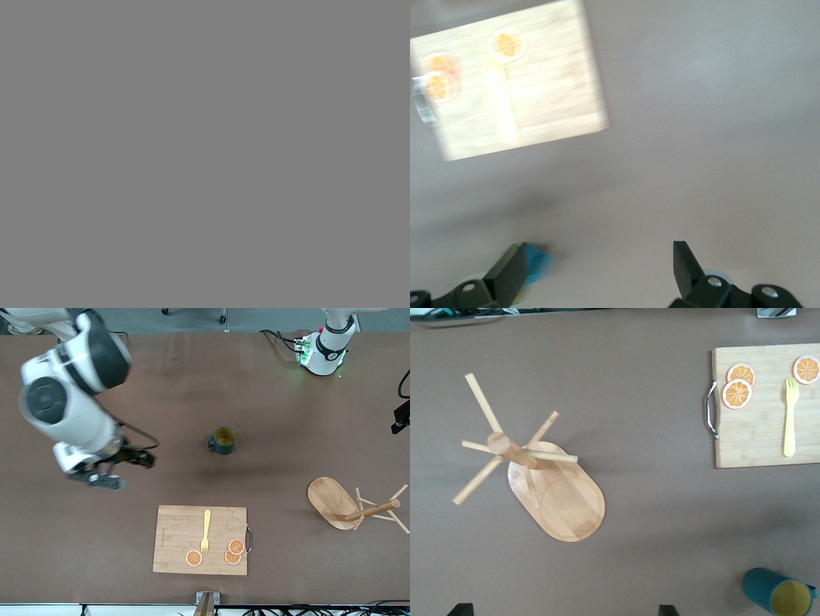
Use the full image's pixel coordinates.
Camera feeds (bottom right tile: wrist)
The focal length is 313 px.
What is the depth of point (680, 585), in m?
0.65
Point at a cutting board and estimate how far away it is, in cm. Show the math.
Location: (817, 436)
Opposite edges: (775, 345), (780, 465)
Size in the image = √((780 - 775)² + (465 - 345)²) = 120 px
True size ≈ 23.9 cm
Distance from the camera = focal length × true size / size in the image = 313 × 23.9 / 120 = 62.3 cm
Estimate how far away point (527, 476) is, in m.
0.61
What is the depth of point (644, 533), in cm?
64.3
